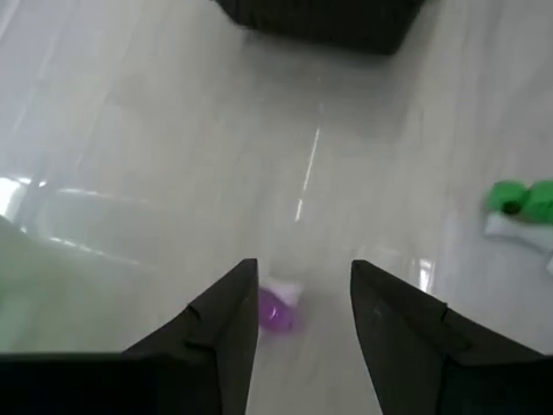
Is it pixel <224, 240> or the green-and-white trinket at <545, 208> that's farther from the camera? Answer in a sentence. -> Between pixel <224, 240> and the green-and-white trinket at <545, 208>, the one lying at greater depth is pixel <224, 240>.
how far away is the purple trinket at <274, 309> from the camera in this shot
Answer in a sentence. -> Measured from the camera, the purple trinket at <274, 309> is 5.9 inches away.
Hey, which is nearer the camera, pixel <351, 392> or pixel <159, 148>? Answer in a sentence. -> Of pixel <351, 392> and pixel <159, 148>, nearest the camera position is pixel <351, 392>.
